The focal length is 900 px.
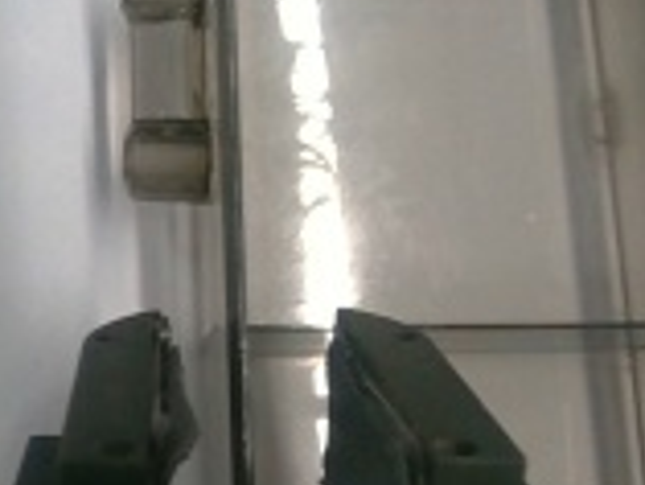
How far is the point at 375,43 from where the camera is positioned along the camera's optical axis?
151 millimetres

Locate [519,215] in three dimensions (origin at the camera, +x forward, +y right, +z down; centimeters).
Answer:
(14.9, 3.0, -0.4)

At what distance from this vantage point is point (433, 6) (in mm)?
156

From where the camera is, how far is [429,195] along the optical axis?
14.6 centimetres

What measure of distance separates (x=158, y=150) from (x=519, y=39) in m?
0.073

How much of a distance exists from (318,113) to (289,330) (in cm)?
3.7

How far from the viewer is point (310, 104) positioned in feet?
0.477

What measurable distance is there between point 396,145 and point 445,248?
0.71 inches

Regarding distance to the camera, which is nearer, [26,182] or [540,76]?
[26,182]

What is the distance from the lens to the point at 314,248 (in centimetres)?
13.9

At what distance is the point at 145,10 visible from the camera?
12.0 cm

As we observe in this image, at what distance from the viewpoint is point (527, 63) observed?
157mm

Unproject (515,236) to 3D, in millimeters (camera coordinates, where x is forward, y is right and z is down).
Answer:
(148, 29, -1)

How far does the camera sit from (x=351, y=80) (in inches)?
5.84

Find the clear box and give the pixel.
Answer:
(540,108)
